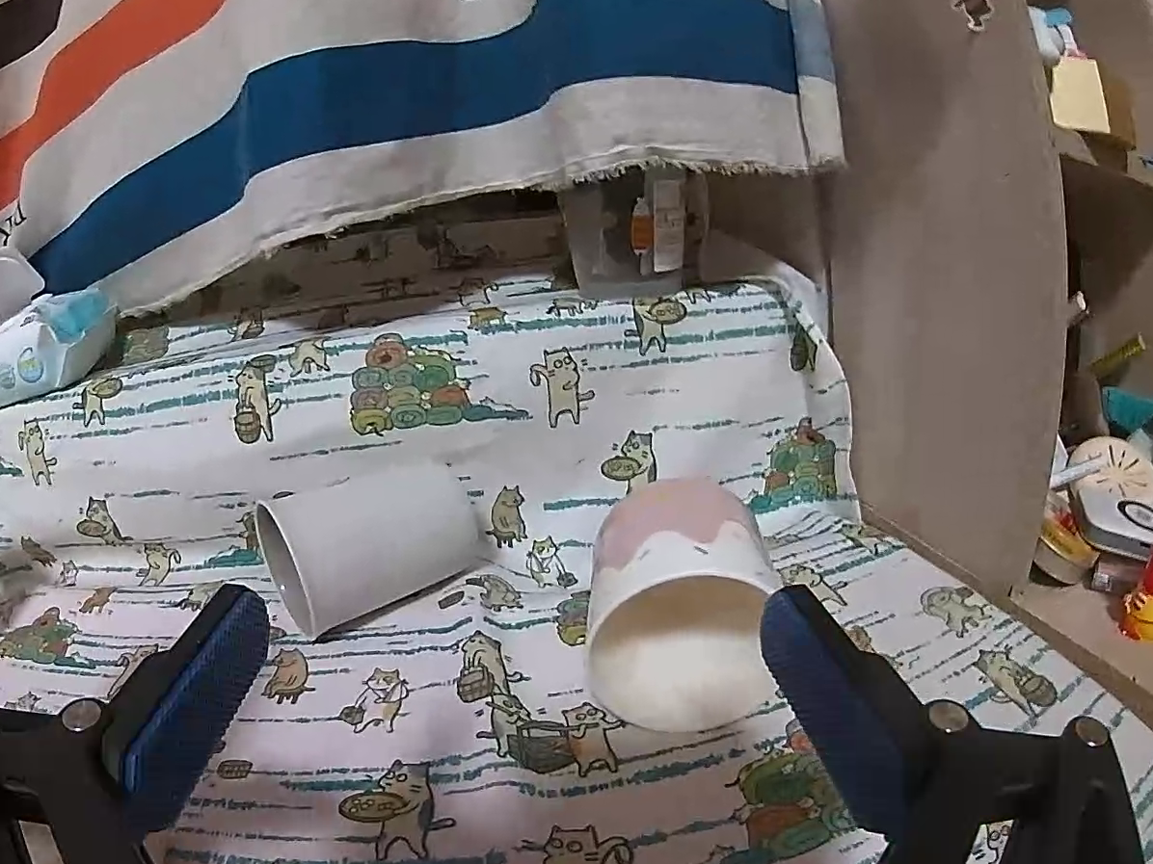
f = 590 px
Is the white cup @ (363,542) wider than a width of 40 millimetres? Return a boolean.
Answer: True
answer left or right: which way must the white cup move to be horizontally centred in the image?
Answer: right
Say right or left: which way should the striped cloth @ (203,21) move to be centred horizontally in this photo?
Answer: right
To drag the white cup across to the striped cloth @ (203,21), does it go up or down in the image?
Answer: up
